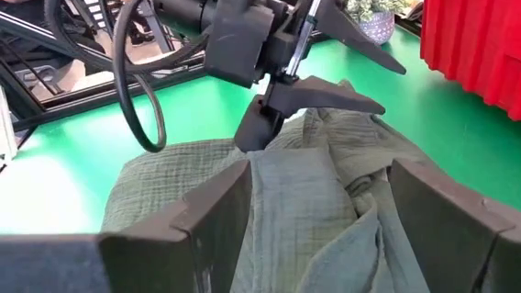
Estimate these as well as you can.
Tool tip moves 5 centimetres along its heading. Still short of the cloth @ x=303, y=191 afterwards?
yes
